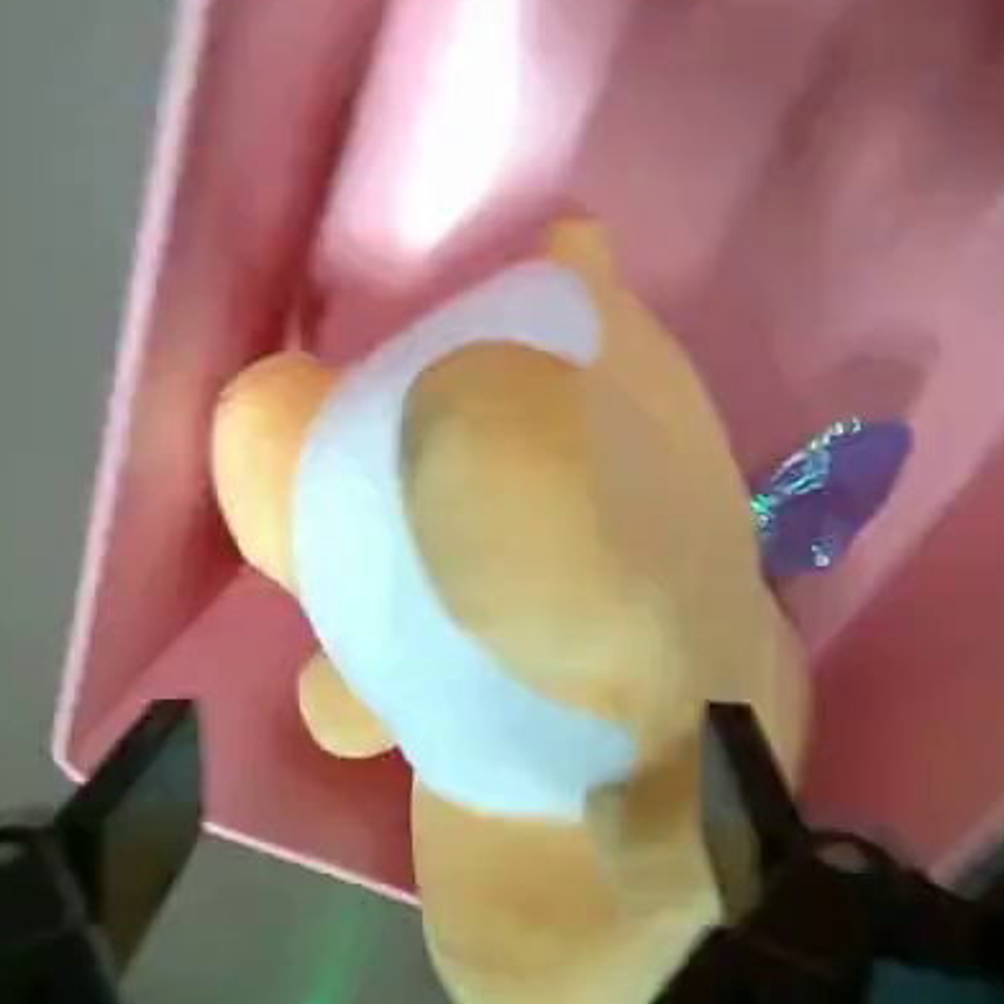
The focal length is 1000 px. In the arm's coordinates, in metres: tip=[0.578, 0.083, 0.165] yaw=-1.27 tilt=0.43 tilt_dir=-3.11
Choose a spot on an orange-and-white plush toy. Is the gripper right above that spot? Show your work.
Orange-and-white plush toy: at (531, 572)
Going straight down, the gripper lands at: (473, 654)
Gap right in the image: about 0.010 m
Gap up in the image: about 0.014 m
Image right, in the arm's axes = (cos(yaw), sin(yaw)) = (cos(-1.27), sin(-1.27)) = (0.296, -0.955)
Image up, in the arm's axes = (-sin(yaw), cos(yaw)) = (0.955, 0.296)
Move = gap right * image right + gap up * image up = 0.010 * (0.296, -0.955) + 0.014 * (0.955, 0.296) = (0.016, -0.005) m
Target = tip + move = (0.578, 0.083) + (0.016, -0.005) = (0.594, 0.078) m
Distance to move = sqrt(0.016^2 + (-0.005)^2) = 0.017 m
Lined up (within 0.02 m)? 0.017 < 0.02, so yes
